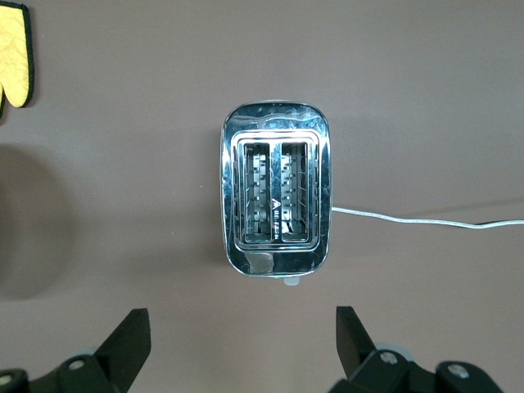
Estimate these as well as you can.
| the toaster breadth | 15.4 centimeters |
| longest side of the toaster | 24.3 centimeters |
